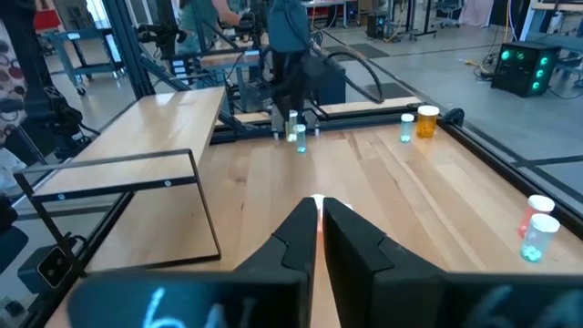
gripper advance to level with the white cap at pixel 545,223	21.6 cm
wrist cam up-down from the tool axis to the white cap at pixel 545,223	down 14.3 cm
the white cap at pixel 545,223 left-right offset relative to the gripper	right 30.6 cm
